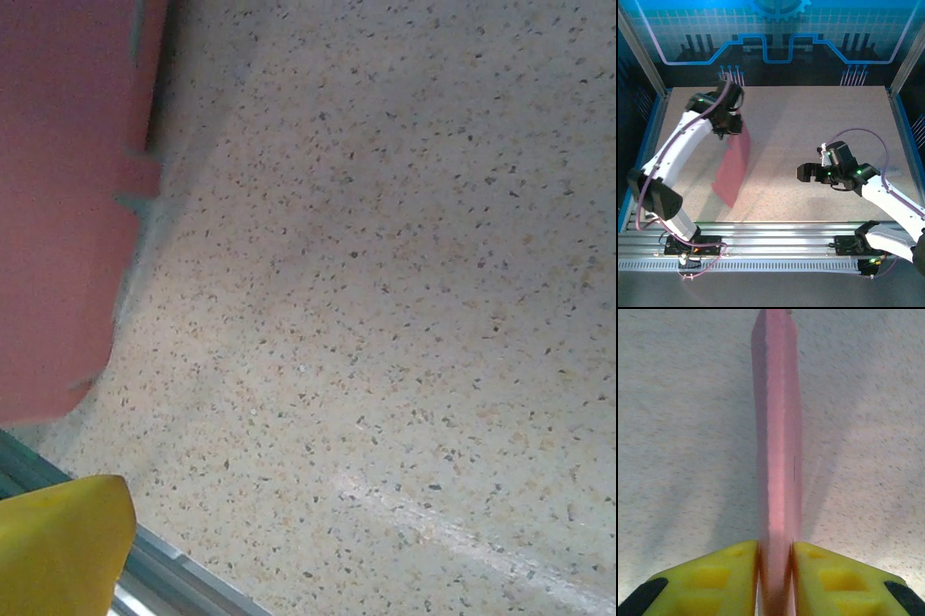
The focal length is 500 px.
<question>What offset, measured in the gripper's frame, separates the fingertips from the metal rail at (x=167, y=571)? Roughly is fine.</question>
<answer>0.13 m to the left, 0.20 m down, 0.13 m forward.</answer>
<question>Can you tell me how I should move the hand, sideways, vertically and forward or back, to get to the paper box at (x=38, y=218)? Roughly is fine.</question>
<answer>0.18 m to the left, 0.00 m up, 0.19 m forward.</answer>
